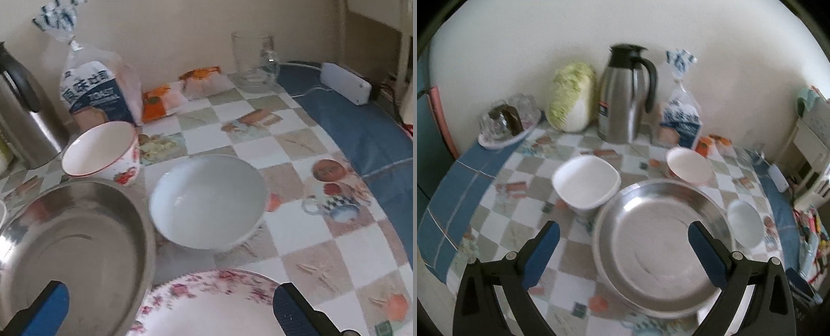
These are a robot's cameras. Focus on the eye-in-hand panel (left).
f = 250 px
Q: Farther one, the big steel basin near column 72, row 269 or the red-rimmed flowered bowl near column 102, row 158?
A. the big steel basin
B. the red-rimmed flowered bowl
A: B.
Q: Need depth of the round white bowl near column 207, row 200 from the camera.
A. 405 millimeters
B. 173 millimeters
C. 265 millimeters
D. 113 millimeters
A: C.
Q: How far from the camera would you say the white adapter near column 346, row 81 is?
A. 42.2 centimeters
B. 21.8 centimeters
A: A.
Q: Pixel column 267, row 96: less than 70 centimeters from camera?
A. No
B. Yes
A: B.
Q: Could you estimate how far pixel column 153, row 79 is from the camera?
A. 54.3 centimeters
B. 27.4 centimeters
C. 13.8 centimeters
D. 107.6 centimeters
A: A.
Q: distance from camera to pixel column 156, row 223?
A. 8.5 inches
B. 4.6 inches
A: A.
